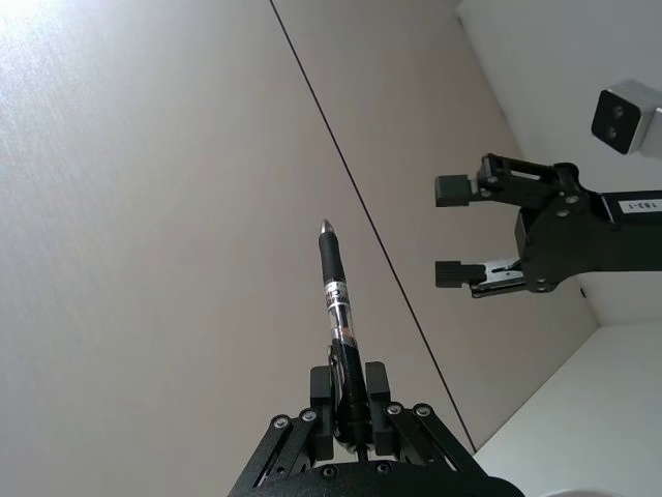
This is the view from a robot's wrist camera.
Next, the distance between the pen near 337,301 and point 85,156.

14.4 in

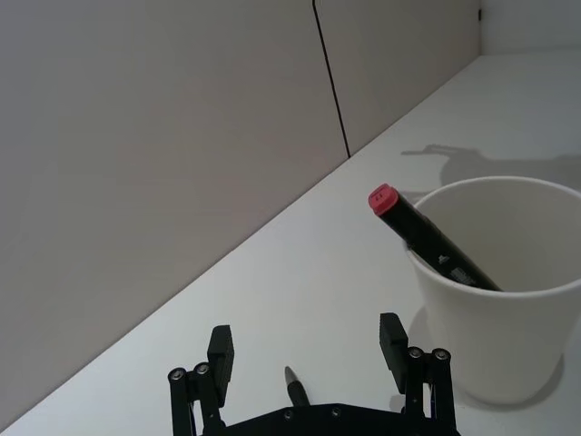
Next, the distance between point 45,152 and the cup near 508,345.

13.2 in

